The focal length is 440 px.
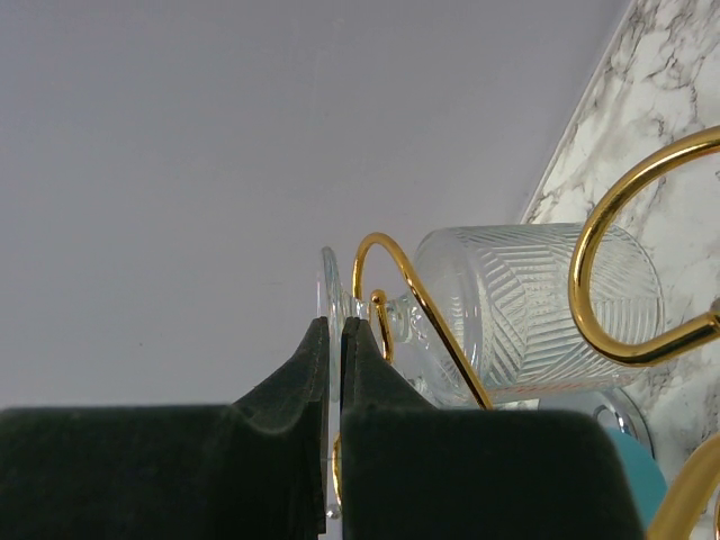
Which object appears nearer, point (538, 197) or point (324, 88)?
point (324, 88)

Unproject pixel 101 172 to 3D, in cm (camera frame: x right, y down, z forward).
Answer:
(-24.7, -9.5, 41.2)

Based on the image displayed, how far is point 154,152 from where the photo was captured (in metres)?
0.412

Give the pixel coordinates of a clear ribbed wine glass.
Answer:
(529,305)

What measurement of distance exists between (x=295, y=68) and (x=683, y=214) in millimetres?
370

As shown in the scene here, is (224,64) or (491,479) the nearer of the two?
(491,479)

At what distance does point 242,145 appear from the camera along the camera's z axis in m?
0.430

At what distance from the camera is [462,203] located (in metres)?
0.557

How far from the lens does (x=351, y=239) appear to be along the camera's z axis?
551 millimetres

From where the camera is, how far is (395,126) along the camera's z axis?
460 mm

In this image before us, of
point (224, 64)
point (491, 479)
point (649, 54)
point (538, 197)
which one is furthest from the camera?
point (538, 197)

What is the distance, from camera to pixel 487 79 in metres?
0.449

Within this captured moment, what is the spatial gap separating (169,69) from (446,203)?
0.333 m

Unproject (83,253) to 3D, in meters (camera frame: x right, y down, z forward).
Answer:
(-0.298, -0.021, 0.465)

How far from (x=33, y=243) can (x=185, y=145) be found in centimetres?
19.1

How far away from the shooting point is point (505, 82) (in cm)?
45.7

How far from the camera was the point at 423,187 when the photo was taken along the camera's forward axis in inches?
20.62

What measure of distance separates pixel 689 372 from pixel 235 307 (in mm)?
500

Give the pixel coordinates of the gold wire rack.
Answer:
[576, 264]
